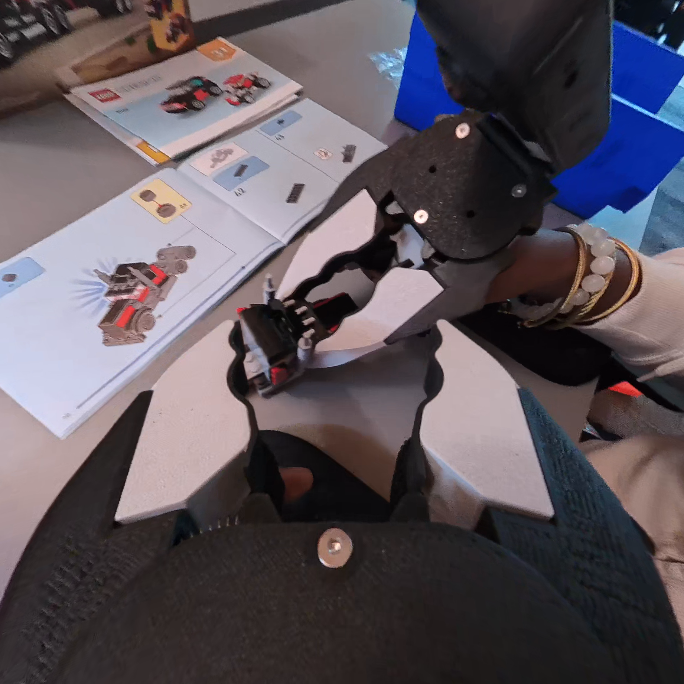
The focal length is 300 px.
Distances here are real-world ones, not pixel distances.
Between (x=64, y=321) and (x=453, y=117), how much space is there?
25.9 cm

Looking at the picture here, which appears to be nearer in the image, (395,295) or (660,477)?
(395,295)

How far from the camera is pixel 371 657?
3.9 cm

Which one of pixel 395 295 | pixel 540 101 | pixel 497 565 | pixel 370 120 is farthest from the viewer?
pixel 370 120

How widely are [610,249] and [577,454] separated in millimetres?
170

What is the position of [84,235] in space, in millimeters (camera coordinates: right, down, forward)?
(-195, -81, 223)

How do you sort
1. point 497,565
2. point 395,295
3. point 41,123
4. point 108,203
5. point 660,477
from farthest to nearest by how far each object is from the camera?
point 41,123 > point 108,203 > point 660,477 > point 395,295 > point 497,565

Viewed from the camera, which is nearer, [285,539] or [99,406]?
[285,539]

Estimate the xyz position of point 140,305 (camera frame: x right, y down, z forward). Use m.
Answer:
(-0.143, -0.026, 0.209)

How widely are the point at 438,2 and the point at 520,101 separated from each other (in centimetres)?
3.0

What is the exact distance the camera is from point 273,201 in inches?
10.76

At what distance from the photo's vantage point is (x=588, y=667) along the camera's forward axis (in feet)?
0.13

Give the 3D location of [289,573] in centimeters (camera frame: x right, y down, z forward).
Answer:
(-0.8, 3.6, 4.6)

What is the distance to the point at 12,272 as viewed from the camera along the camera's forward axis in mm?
201

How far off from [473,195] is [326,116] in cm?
29.6

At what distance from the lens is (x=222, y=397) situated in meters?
0.08

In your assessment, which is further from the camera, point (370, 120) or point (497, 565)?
point (370, 120)

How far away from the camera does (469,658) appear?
39 millimetres

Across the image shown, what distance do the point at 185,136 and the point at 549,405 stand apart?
15.91 inches

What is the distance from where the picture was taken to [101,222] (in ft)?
0.76

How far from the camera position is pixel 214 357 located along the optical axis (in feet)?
0.33

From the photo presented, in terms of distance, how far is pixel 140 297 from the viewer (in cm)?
21.2

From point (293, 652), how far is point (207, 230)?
0.27 meters
